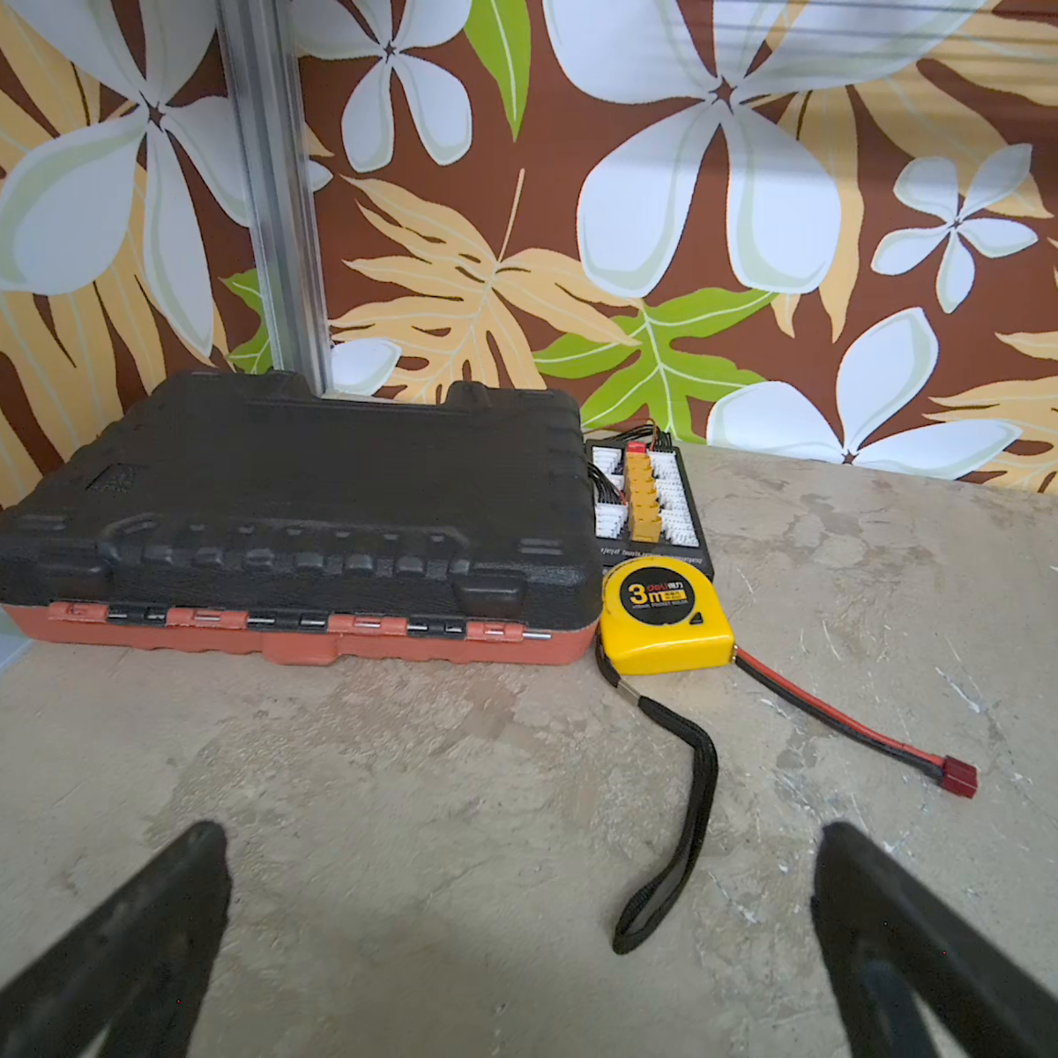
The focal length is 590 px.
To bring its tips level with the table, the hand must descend 11.4 centimeters.
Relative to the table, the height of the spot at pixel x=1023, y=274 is 12.9 centimeters.
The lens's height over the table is 20.9 centimeters.
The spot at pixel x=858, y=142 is 19.4 centimeters above the table.
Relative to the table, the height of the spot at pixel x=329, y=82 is 20.8 centimeters.
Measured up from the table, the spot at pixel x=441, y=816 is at 0.0 centimeters.
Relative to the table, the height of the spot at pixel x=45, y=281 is 12.1 centimeters.
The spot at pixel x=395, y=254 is 10.0 centimeters above the table.
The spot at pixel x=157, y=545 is 5.7 centimeters above the table.
